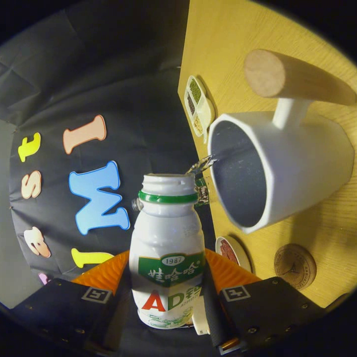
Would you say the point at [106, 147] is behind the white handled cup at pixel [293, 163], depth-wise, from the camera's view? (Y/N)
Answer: Y.
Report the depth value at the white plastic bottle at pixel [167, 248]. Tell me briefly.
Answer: I'd estimate 9.1 cm.
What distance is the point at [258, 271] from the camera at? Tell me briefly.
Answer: Looks like 28.1 cm.
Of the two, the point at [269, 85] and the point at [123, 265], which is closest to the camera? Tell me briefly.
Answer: It looks like the point at [269, 85] is nearer.
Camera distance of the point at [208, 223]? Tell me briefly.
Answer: Maybe 66.2 cm.
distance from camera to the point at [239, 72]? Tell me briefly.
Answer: I'd say 19.2 cm.
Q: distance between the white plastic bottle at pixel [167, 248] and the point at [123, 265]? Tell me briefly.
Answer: Close to 4.4 cm.
